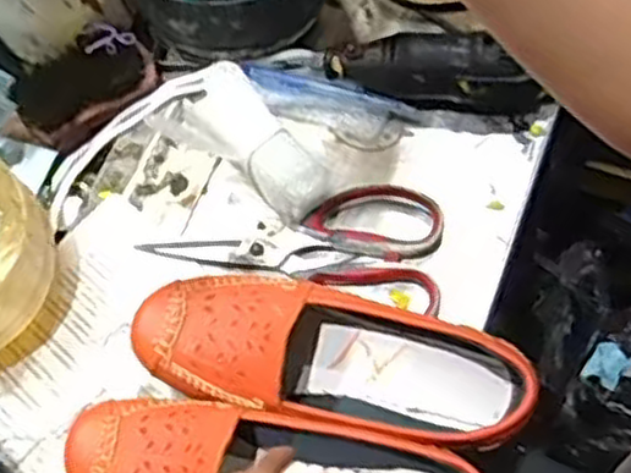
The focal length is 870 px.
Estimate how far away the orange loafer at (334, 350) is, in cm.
55.1
